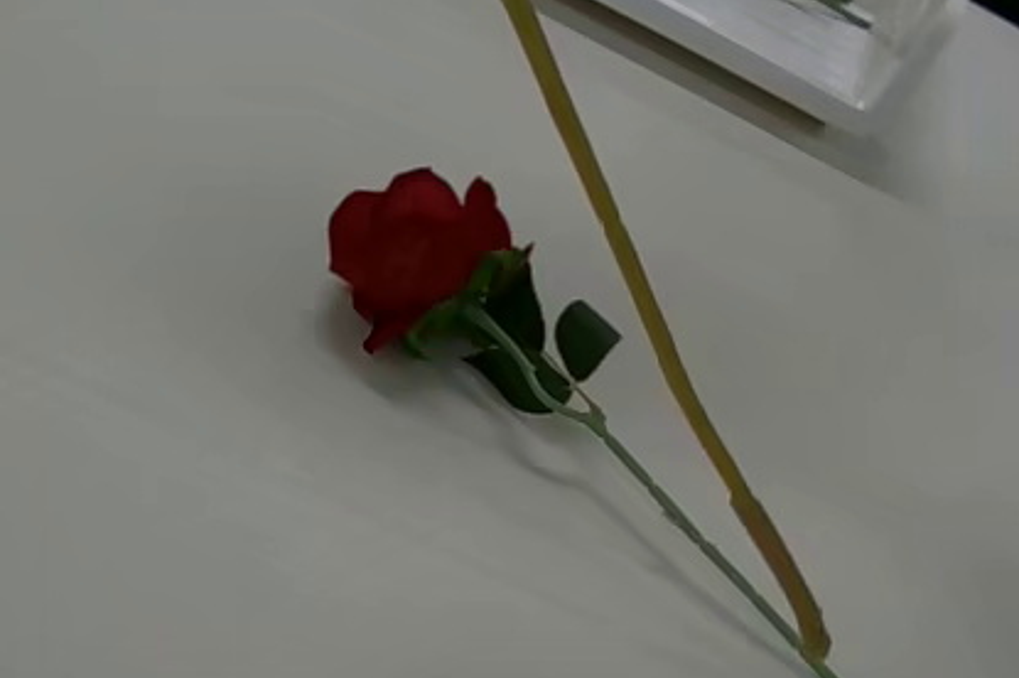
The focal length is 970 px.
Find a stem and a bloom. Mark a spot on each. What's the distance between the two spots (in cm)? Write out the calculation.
Stem: pixel (595, 421), depth: about 43.1 cm
Bloom: pixel (394, 256), depth: about 41.9 cm
Gap across the image: about 11.3 cm
Depth gap = 43.1 - 41.9 = 1.2 cm
Total distance = sqrt(gap across the image^2 + depth gap^2) = sqrt(11.3^2 + 1.2^2) = 11.4 cm
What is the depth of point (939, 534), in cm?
51.2
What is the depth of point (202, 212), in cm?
46.1
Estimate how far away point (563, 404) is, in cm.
44.7
